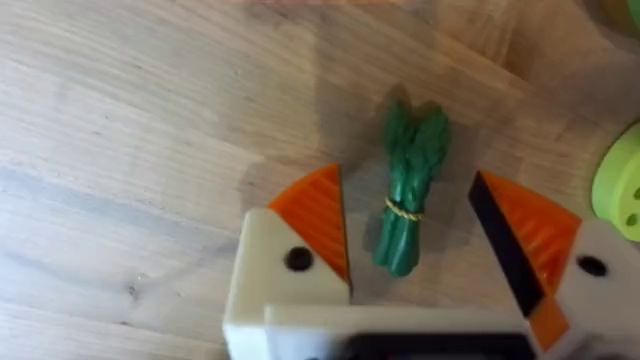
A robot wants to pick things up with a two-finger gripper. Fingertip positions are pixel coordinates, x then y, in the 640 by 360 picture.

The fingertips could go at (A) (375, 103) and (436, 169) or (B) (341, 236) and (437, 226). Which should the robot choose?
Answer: B

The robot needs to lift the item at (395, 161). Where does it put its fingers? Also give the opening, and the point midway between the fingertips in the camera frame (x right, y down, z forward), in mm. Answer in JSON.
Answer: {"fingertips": [[361, 184], [433, 189]], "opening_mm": 43, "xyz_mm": [45, 2, 202]}

